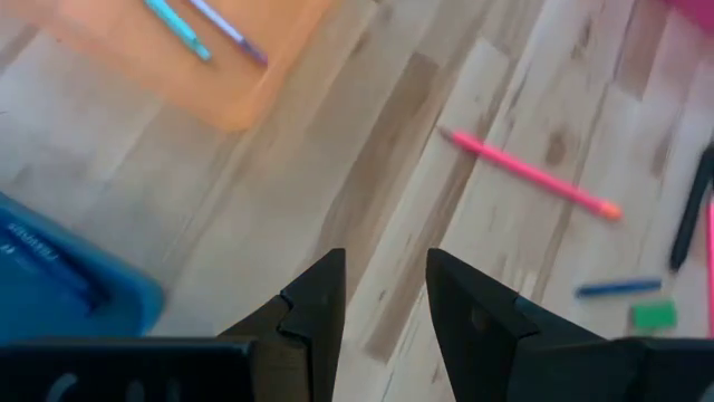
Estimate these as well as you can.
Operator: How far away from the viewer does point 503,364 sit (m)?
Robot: About 0.064m.
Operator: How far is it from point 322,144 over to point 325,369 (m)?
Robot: The distance is about 0.214m.
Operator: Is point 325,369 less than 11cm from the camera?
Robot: yes
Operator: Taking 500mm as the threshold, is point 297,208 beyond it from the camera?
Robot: no
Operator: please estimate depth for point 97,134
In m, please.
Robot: I'd say 0.233m.
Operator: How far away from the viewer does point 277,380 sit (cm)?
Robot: Estimated at 3.9cm.
